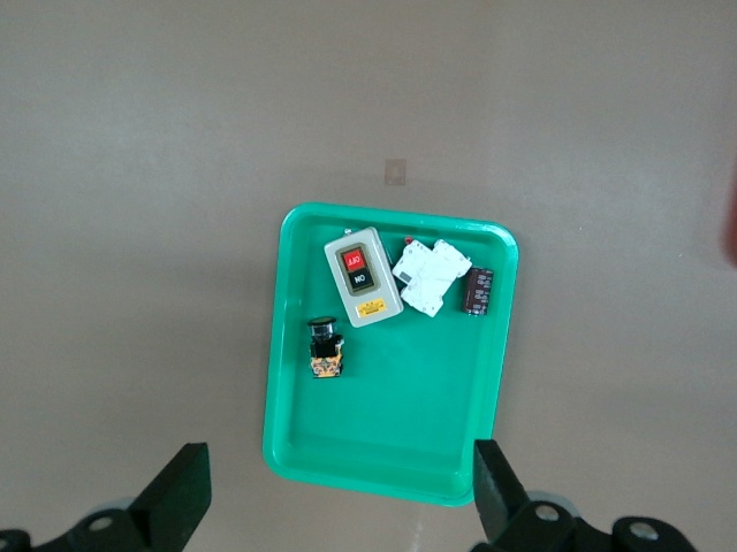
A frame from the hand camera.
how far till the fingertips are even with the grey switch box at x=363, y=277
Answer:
Around 0.311 meters to go.
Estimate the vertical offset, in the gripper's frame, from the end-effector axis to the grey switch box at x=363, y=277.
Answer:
It's 0.039 meters up in the gripper's frame.
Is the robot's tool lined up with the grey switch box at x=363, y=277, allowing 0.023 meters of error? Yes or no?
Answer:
no
